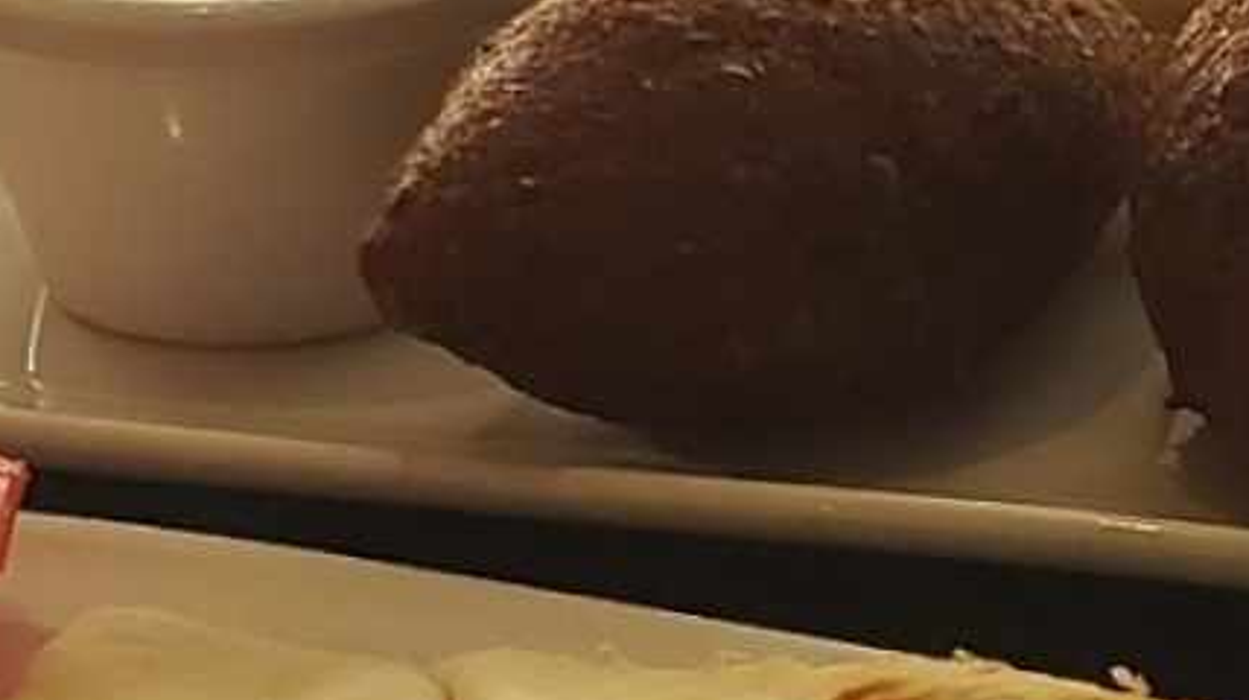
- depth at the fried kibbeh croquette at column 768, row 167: 70.1 cm
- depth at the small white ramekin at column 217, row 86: 72.6 cm
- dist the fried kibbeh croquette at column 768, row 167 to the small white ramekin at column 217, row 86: 6.6 cm
